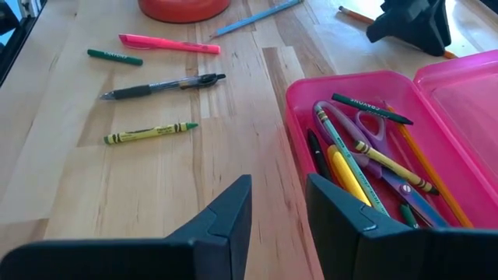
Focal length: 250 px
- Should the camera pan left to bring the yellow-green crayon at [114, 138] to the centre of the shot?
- Yes.
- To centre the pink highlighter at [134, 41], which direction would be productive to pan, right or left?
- Left.
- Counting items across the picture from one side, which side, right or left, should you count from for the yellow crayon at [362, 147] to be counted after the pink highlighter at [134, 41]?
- Left.
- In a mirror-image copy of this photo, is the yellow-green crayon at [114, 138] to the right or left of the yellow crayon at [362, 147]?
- Right.
